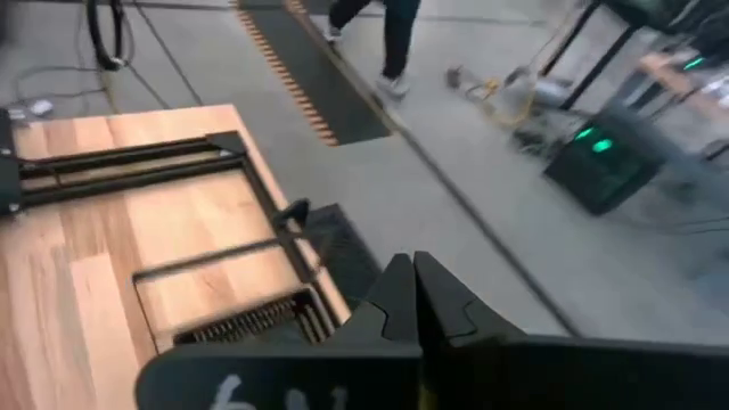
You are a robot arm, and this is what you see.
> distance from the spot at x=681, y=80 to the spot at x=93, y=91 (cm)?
Roughly 313.4 centimetres.
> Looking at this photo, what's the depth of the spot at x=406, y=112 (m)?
Roughly 2.579 metres.
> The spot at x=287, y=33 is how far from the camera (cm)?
Roughly 280.4 centimetres.
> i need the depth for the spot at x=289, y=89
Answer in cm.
Roughly 234.8 centimetres.
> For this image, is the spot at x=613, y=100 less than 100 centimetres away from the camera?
No.
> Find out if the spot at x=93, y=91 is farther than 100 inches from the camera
No.
